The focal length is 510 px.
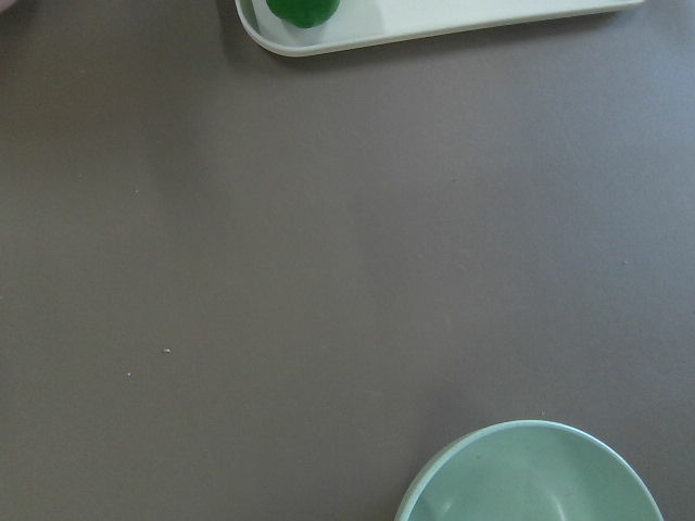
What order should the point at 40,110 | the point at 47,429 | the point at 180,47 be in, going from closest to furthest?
the point at 47,429 → the point at 40,110 → the point at 180,47

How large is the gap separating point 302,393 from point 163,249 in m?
0.112

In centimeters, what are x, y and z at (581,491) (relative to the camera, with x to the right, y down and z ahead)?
(12.2, 11.9, 26.4)

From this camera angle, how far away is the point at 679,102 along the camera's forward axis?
1.183ft

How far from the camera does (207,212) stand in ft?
0.956

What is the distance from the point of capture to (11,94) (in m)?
0.289

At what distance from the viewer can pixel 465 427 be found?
28.8 cm

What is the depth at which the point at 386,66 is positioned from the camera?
0.330 m

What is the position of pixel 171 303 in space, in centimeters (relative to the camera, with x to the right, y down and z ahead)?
(-9.7, 2.2, 27.7)

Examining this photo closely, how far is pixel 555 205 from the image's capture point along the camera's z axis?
1.072ft

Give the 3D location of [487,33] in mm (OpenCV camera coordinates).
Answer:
(96, -159, 348)

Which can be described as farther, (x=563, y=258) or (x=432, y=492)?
(x=563, y=258)

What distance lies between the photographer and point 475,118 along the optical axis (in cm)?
33.2

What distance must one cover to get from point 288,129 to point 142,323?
0.465ft

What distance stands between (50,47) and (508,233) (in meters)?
0.299

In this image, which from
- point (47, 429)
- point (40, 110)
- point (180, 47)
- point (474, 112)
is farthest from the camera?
point (474, 112)

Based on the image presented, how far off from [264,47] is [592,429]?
1.000 feet

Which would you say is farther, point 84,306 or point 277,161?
point 277,161

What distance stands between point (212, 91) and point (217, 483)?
0.224 m

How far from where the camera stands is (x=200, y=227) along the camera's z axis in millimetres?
289

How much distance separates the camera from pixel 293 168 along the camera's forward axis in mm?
305

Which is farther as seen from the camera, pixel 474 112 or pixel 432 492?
pixel 474 112

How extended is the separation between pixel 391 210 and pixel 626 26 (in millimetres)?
234
